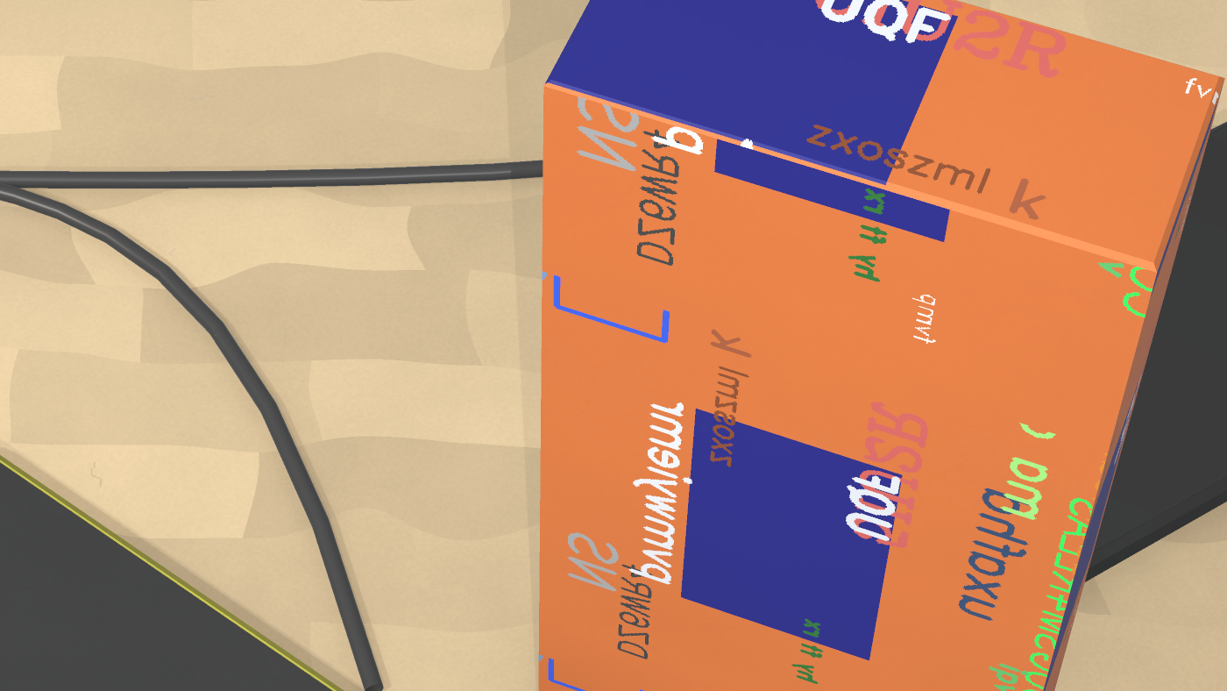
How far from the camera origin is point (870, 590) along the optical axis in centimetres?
47.8

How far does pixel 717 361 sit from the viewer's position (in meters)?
0.446

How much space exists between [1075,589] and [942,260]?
95 millimetres

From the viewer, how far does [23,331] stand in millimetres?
607

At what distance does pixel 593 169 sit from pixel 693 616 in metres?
0.109

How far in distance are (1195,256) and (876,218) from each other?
8.84 inches

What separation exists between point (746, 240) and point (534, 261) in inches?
7.98

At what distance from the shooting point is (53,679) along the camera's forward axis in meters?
0.549

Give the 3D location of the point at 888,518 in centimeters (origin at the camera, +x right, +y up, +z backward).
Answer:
(4.2, -2.7, -46.1)

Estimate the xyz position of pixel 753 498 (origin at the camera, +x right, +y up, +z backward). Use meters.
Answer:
(0.022, -0.024, -0.470)

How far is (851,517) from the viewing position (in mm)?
464

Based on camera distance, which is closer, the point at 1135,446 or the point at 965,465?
the point at 965,465

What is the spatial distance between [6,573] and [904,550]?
187 millimetres

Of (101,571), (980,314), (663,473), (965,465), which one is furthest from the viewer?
(101,571)

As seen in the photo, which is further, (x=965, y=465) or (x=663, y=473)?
(x=663, y=473)

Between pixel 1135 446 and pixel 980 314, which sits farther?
pixel 1135 446

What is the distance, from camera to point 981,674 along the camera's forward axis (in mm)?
484

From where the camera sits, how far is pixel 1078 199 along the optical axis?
15.80 inches

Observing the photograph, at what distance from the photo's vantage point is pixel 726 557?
1.594 ft

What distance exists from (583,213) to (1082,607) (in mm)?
185

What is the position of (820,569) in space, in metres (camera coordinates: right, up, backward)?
(0.033, -0.036, -0.478)

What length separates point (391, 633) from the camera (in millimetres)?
566

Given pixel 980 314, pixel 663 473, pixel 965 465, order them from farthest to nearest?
pixel 663 473 > pixel 965 465 > pixel 980 314
